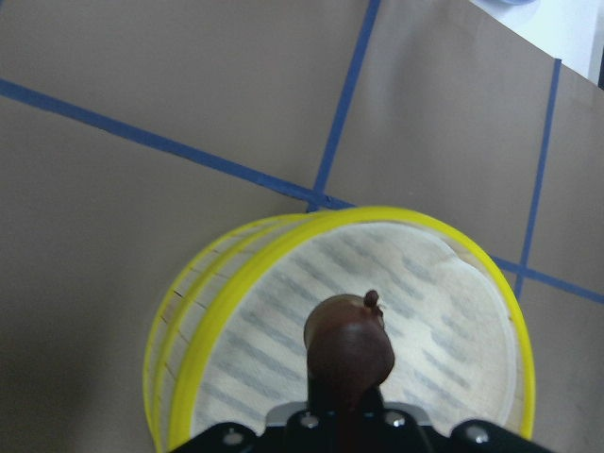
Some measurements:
Q: Compared with the spot at pixel [128, 411], is the spot at pixel [411, 24] closer to the camera? Write 1 for yes and 0 for no.
A: 0
Q: farther from camera: the spot at pixel [105, 209] than the spot at pixel [323, 100]? Write 1 for yes and 0 for no.
A: 0
Q: The spot at pixel [427, 438] is how far from the camera?
A: 0.110 m.
Q: Find the depth of the spot at pixel [545, 92].
A: 0.470 m.
